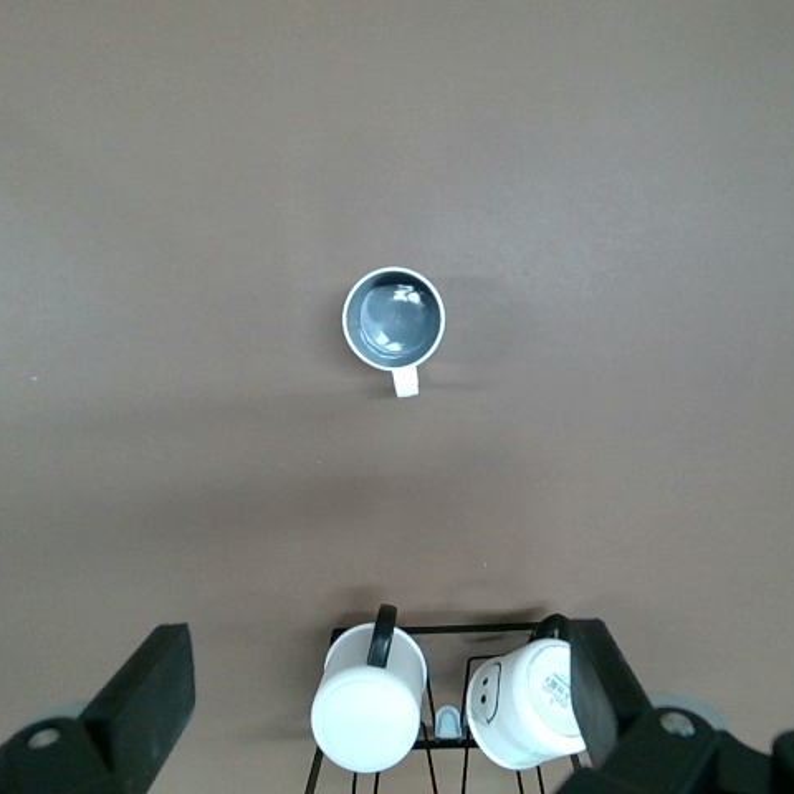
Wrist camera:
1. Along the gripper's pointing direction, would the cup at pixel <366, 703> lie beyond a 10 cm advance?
yes
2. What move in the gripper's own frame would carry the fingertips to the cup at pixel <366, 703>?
left 3.1 cm / down 21.3 cm / forward 30.8 cm
